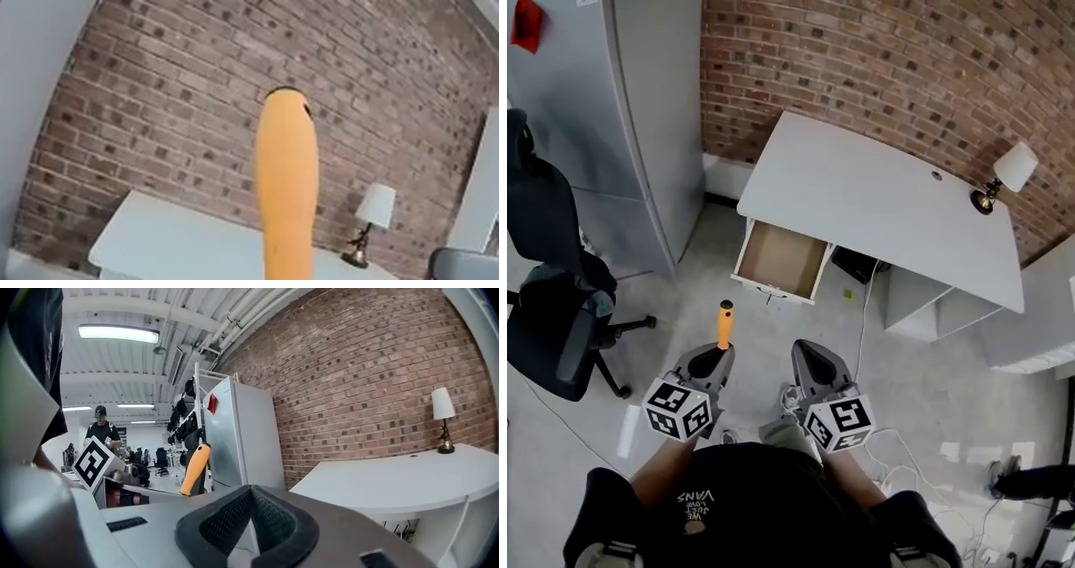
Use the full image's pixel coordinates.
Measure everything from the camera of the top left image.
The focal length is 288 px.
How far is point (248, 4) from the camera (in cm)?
108.7
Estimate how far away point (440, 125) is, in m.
1.598
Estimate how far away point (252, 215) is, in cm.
122.3
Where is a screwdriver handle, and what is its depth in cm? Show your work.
Location: (284, 198)
Endpoints: (256, 197), (317, 196)
Span in pixels = √((317 - 256)² + (197 - 196)²) = 61 px
True span ≈ 2.4 cm
Distance = focal length · true span / span in pixels = 288 · 2.4 / 61 = 11.3 cm
